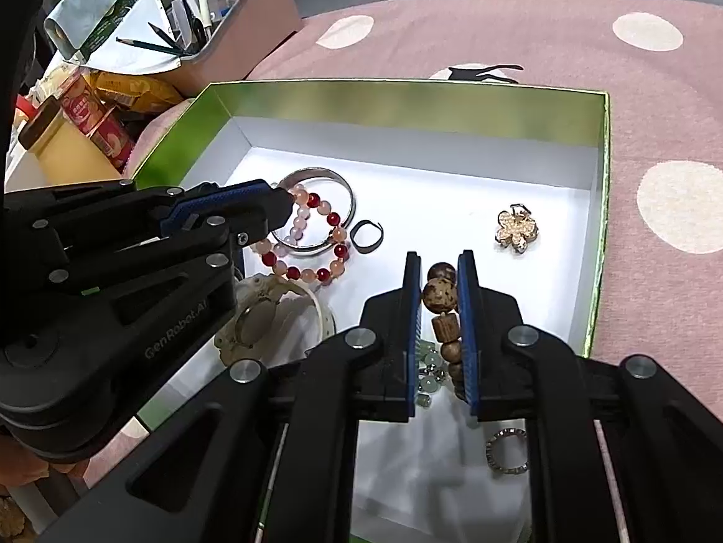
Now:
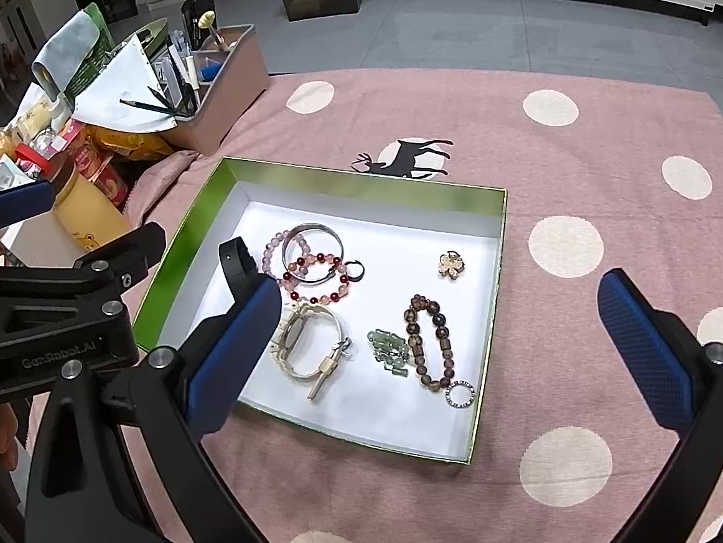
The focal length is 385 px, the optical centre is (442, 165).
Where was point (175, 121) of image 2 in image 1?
[180, 61]
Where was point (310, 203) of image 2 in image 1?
[321, 141]
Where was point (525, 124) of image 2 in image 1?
[618, 48]
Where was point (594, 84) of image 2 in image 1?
[697, 10]
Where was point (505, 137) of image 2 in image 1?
[594, 61]
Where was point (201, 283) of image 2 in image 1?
hidden
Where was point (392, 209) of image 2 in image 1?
[427, 141]
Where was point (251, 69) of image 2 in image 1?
[276, 7]
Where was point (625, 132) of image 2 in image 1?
out of view
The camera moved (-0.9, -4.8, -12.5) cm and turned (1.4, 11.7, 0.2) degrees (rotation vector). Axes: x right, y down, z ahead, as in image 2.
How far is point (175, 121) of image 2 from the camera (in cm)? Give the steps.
Match in image 1: (180, 61)
Lens distortion: too large to triangulate
Depth ≈ 39.9 cm
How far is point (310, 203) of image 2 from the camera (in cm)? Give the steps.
Match in image 1: (321, 141)
Lens distortion: small
Without the rotation = (321, 141) rotated by (-1.4, -11.7, -0.2) degrees = (227, 149)
Shift in x = 227 - 310 = -83 px
Pixels from centre = 227 - 442 = -215 px
Depth = (focal length * move right - pixels from centre * move ahead) / shift = (385 * (-0.9) - (-215) * (-12.5)) / (-83) = (-346.5 - 2687.5) / (-83) = -3034 / (-83) = 36.6 cm
